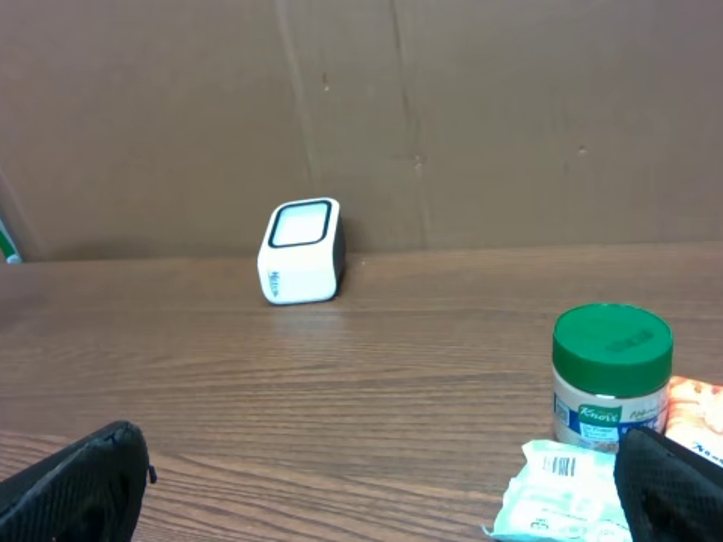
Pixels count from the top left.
1. Let me check the distance from point (222, 377) to the pale teal packet at (555, 490). I need it in centimetres. No need to be exact. Don't use digits. (Use "missing" if it's out of view.)
thirty-one centimetres
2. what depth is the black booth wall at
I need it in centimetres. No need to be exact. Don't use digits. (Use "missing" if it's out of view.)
missing
3. What's the camera's distance to the cardboard wall at (511, 104), in centimetres? No need to be exact. Don't use digits. (Use "missing" if it's out of view.)
fifty-four centimetres
4. Find an orange packet and give the pixel. (Use "missing" if it's out of view.)
(722, 422)
5. Using depth, how far is point (559, 172) from point (722, 478), in centimetres? No need to be exact. Don't use digits.
fifty-three centimetres
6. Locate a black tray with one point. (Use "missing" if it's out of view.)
missing
7. Estimate the true distance between the green-lidded jar at (610, 375) and point (253, 288). I need it in centimetres. No need to be exact. Don't use digits. (Use "missing" if it's out of view.)
forty-seven centimetres
